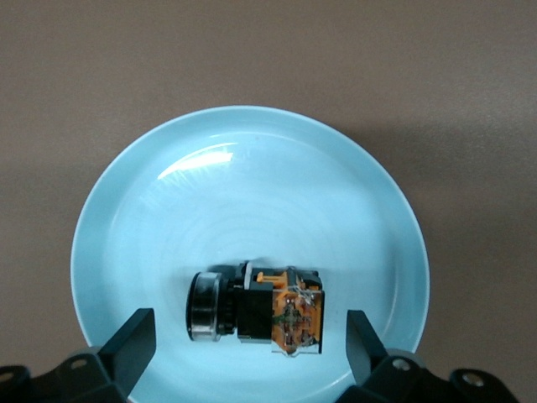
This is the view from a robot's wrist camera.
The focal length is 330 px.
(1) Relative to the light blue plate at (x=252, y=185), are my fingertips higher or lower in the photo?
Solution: In the photo, the fingertips appear lower than the light blue plate at (x=252, y=185).
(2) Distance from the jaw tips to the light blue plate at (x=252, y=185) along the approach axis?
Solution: 1.0 centimeters ahead.
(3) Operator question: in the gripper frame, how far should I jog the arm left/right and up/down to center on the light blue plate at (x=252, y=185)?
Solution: You'd move 0.1 centimeters to the right and 7.2 centimeters up.
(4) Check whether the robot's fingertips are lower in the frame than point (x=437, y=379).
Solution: No.
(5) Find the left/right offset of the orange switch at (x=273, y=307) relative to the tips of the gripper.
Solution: Roughly 1.2 centimeters to the right.
